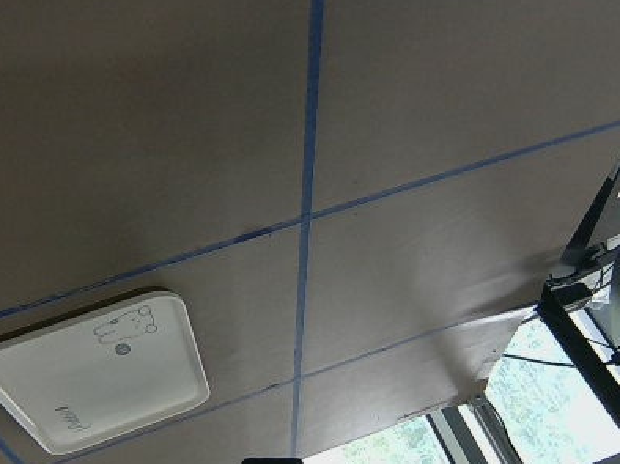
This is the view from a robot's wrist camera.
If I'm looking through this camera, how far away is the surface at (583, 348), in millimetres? 1247 millimetres.
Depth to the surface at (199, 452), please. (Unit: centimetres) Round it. 115 centimetres or so.
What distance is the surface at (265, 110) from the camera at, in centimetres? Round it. The camera is 59 centimetres from the surface at (265, 110).
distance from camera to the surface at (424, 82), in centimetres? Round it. About 64 centimetres.
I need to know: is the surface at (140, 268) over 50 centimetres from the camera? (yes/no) yes
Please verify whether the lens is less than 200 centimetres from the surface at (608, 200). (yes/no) yes
